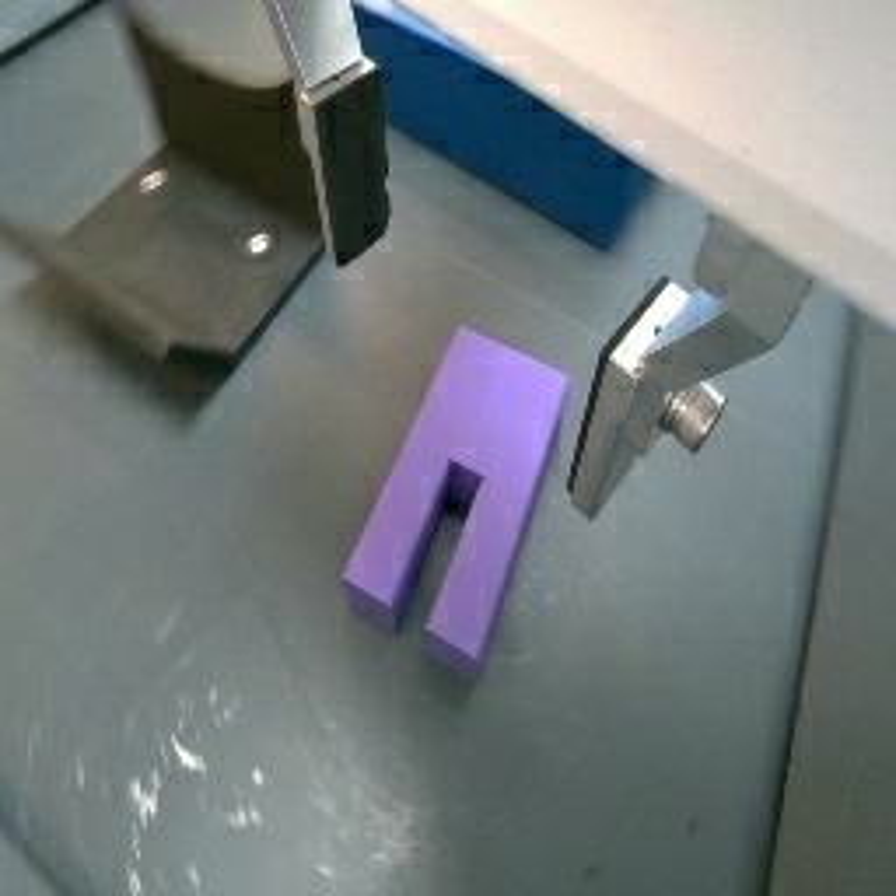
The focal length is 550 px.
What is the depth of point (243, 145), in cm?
27.7
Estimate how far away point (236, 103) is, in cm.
26.3
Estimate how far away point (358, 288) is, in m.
0.279
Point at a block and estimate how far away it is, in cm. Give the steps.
Pixel: (481, 439)
Endpoints: (392, 468), (522, 528)
Size in pixels = sqrt((522 - 392)**2 + (528 - 468)**2) = 143 px
Actual size ~ 5.2 cm
Depth = focal length * actual size / size in pixels = 550 * 5.2 / 143 = 20.0 cm
